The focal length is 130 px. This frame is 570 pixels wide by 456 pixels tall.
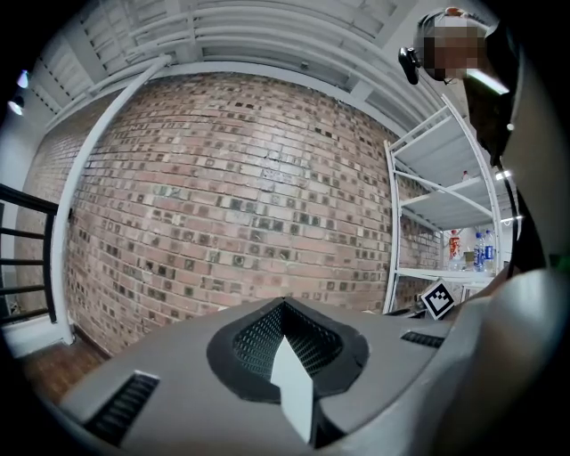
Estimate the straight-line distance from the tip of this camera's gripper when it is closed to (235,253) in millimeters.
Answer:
503

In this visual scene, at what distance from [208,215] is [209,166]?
25.3cm

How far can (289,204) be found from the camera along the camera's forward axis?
642 mm

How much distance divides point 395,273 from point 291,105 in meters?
1.308

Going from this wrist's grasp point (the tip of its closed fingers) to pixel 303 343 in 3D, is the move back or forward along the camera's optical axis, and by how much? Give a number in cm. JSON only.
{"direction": "back", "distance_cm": 3.6}

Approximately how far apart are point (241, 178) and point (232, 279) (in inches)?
18.38

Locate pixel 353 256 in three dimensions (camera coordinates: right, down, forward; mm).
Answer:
(374, 162, 677)

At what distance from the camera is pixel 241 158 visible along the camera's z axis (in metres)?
0.628

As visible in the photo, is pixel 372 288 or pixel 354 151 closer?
pixel 372 288

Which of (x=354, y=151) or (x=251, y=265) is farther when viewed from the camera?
(x=354, y=151)

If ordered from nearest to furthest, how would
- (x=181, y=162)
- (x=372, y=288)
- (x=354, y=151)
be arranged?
(x=181, y=162) → (x=372, y=288) → (x=354, y=151)

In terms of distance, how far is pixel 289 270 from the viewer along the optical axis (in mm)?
596

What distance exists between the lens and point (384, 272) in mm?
713

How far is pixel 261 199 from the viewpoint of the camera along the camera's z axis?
24.28 inches

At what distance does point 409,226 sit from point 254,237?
3.774ft

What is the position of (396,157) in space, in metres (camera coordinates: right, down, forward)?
(0.881, -0.545, 0.803)

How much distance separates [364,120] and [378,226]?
971 mm

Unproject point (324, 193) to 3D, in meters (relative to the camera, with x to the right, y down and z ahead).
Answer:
(0.215, -0.176, 0.693)

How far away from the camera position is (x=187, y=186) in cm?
55.0

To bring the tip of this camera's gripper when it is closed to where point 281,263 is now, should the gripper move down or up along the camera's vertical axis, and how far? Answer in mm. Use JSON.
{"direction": "down", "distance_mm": 113}

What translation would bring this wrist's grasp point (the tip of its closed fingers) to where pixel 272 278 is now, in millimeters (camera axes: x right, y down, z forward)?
(-59, 179, 465)

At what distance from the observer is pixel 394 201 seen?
2.465 feet

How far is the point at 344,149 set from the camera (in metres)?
0.782

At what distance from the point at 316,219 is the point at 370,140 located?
0.886 meters

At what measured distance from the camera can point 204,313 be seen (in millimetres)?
485

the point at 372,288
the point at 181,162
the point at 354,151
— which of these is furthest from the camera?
the point at 354,151

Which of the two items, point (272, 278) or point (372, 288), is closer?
point (272, 278)
